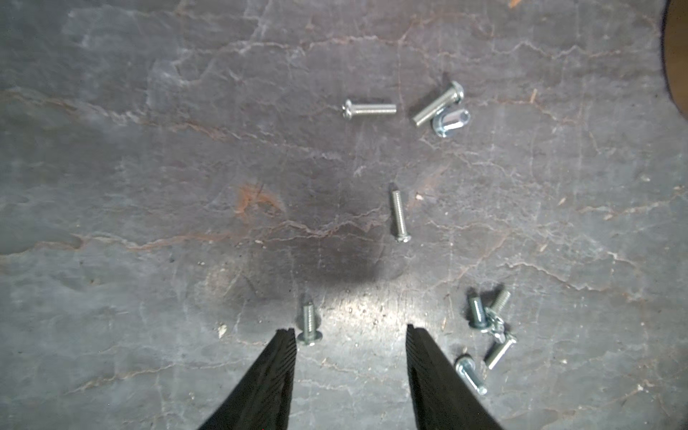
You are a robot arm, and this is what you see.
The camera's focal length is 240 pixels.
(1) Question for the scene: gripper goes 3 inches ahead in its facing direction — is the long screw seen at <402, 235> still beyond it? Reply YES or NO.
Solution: NO
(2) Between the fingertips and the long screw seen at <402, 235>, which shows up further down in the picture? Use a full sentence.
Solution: The fingertips are further down in the picture.
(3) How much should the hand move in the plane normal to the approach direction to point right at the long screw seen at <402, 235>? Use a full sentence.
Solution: The alignment correction needed for the long screw seen at <402, 235> in the end effector's frame is 26 millimetres right and 27 millimetres up.
